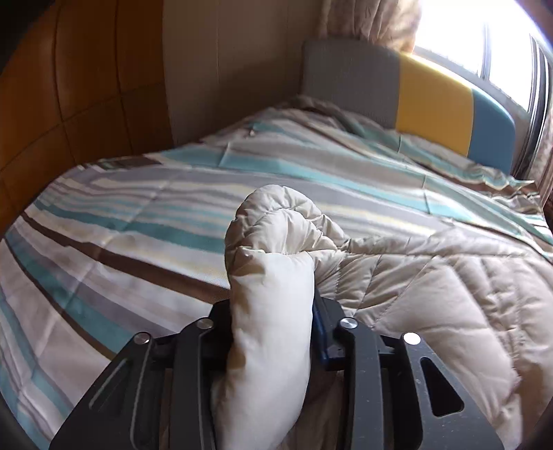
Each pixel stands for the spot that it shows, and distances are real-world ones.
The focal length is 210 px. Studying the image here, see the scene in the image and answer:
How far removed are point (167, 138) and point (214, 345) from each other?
156.4 centimetres

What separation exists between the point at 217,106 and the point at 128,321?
1.304 meters

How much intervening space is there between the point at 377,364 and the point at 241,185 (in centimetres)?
25.6

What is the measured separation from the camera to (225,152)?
1.312ft

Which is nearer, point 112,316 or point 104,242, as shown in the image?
point 112,316

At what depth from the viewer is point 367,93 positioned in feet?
2.018

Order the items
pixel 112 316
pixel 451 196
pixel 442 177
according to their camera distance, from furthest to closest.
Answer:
pixel 442 177 → pixel 451 196 → pixel 112 316

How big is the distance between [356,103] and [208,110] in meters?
0.914

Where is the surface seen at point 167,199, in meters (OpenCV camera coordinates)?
(-0.142, -0.042, 0.252)

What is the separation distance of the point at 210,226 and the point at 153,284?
85mm

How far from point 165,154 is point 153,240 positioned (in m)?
0.295

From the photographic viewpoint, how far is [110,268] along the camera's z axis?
6.74 inches

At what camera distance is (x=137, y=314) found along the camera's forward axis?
14.1 cm

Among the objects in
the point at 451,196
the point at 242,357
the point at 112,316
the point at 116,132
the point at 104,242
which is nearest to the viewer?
the point at 242,357

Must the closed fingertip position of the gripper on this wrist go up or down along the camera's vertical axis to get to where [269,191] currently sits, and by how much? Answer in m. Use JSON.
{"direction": "up", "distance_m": 0.060}

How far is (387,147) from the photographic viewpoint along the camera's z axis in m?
0.608

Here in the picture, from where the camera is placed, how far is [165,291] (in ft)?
0.523

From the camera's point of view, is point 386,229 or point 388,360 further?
point 386,229

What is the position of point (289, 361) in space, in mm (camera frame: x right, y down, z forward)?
(5, 47, 68)

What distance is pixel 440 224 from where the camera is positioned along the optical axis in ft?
0.840

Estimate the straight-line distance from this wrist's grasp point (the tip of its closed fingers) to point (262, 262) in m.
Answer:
0.047

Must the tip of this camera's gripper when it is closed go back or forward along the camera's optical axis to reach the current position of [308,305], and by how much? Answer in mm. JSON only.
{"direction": "back", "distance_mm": 43}

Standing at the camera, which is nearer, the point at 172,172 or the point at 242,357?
the point at 242,357

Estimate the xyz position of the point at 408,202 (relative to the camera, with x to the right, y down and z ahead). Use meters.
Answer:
(0.249, -0.055, 0.346)

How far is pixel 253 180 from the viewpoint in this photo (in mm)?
290

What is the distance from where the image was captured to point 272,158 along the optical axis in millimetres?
388

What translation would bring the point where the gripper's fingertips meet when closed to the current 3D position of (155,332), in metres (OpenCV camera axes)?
(-0.092, 0.042, 0.002)
